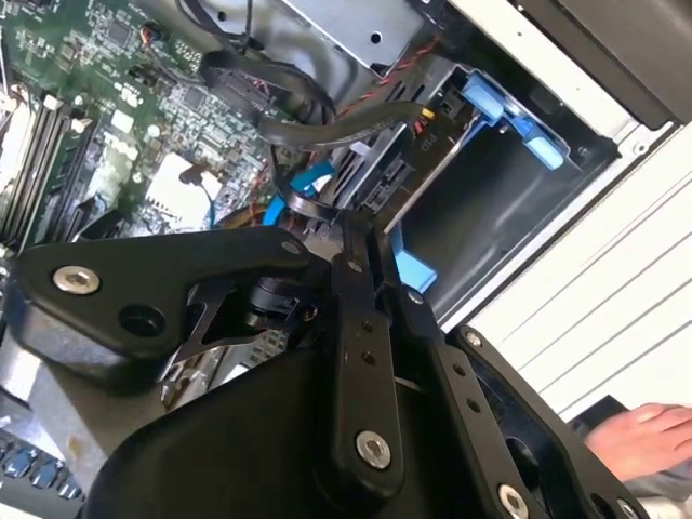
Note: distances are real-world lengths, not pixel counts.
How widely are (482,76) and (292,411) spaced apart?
139 millimetres

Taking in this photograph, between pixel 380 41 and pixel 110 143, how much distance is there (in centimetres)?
22.4

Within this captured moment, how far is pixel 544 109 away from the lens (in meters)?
0.157

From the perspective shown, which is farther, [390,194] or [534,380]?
[534,380]

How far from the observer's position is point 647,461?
0.546 metres

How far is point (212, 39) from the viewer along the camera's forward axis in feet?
0.944

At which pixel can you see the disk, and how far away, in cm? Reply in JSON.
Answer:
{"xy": [391, 181], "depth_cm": 18.3}

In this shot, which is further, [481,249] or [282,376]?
[481,249]

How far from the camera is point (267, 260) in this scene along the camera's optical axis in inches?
4.01

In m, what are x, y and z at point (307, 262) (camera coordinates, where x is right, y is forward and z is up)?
(-0.010, 0.111, -0.001)

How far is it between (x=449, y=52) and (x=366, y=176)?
60 mm

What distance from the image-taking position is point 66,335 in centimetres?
6.4

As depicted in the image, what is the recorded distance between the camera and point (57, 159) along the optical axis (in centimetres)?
30.4

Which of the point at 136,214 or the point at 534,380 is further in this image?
the point at 534,380

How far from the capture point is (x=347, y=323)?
0.091m

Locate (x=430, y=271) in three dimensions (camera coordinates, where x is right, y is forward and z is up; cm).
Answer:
(3.9, 19.6, -0.7)

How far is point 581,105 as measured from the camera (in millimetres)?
147

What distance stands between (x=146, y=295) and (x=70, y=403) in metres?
0.020
